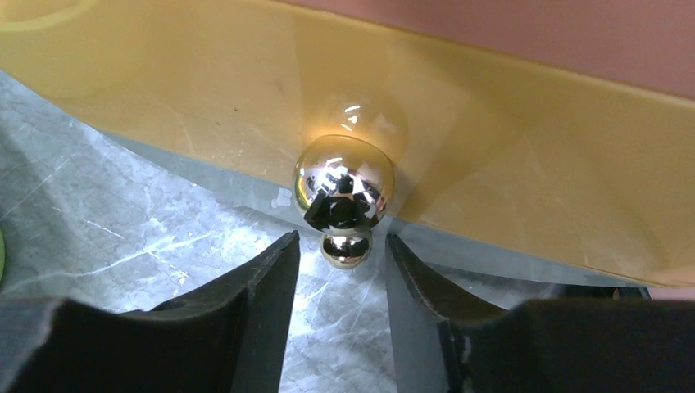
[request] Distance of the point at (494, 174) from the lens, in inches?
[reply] 3.4 inches
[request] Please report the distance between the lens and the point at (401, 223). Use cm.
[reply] 12.8 centimeters
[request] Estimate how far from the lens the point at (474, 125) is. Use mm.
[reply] 75 millimeters
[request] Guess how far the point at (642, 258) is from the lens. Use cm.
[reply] 10.0 centimeters
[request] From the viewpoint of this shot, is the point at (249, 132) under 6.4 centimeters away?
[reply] No
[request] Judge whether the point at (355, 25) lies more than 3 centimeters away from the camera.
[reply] Yes
